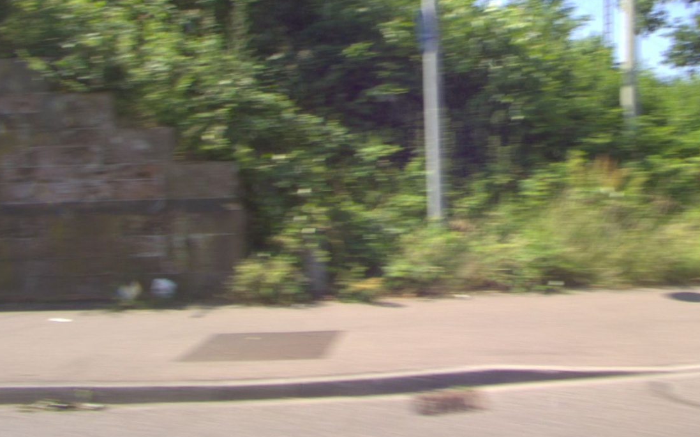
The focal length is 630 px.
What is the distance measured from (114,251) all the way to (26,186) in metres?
1.41

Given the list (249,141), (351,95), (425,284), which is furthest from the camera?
(351,95)

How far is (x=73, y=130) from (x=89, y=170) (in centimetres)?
51

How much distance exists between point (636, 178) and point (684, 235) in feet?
3.66

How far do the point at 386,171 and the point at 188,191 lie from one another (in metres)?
3.57

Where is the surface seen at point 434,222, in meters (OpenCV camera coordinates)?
(1.11, 0.05, 8.10)

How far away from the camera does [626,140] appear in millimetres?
11946

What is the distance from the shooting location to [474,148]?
9.90 meters

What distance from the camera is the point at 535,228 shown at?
27.1ft

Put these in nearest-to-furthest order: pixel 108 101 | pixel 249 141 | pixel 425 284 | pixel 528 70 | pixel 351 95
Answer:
1. pixel 425 284
2. pixel 108 101
3. pixel 249 141
4. pixel 528 70
5. pixel 351 95

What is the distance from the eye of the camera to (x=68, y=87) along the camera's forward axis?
8341 mm

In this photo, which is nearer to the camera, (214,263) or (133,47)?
(214,263)

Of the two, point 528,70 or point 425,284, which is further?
point 528,70

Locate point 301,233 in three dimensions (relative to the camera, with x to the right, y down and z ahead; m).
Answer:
(-0.57, 0.17, 7.95)

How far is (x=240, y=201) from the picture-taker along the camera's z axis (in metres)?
8.12

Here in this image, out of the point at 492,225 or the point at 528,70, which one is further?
the point at 528,70

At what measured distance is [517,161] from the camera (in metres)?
9.78

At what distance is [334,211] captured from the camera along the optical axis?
825 centimetres

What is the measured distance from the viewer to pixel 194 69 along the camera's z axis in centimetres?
971

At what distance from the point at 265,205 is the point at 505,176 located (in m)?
3.59

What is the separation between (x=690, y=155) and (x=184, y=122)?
8539 mm

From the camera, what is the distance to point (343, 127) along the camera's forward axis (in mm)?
10579

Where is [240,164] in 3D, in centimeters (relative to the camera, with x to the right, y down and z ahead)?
(-140, -69, 849)
